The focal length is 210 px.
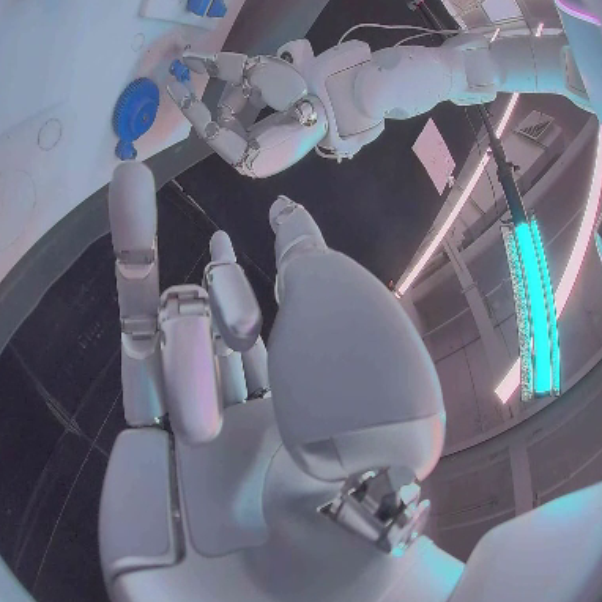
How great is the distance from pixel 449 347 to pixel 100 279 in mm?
3103

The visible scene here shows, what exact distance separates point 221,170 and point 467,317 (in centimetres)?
272.2

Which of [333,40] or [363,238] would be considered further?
[363,238]

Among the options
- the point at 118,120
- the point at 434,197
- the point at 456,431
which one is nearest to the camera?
the point at 118,120

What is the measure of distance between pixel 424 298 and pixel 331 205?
2304 millimetres

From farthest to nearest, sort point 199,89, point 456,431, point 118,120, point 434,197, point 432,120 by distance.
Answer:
point 456,431 → point 434,197 → point 432,120 → point 199,89 → point 118,120

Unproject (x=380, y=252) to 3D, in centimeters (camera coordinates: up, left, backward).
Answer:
(19.6, -42.5, -107.1)

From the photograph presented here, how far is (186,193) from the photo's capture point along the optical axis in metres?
0.830

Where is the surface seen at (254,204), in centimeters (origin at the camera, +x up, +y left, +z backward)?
(35.3, 21.1, -90.5)

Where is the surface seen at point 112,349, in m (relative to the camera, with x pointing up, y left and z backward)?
(-0.152, 0.632, -0.540)

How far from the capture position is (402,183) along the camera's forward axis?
3.103 ft

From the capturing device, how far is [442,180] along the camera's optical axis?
0.961m

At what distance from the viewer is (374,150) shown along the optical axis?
0.867 m

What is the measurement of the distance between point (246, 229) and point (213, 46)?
0.774 meters

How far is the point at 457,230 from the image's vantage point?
2.251 m

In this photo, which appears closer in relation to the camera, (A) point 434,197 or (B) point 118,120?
(B) point 118,120

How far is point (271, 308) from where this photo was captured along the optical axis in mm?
1003

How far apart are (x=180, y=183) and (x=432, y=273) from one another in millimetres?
2958

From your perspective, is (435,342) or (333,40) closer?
(333,40)

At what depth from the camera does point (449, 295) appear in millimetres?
2309

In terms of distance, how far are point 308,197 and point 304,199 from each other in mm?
17

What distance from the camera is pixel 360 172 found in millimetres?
902

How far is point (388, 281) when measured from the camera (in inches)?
44.66
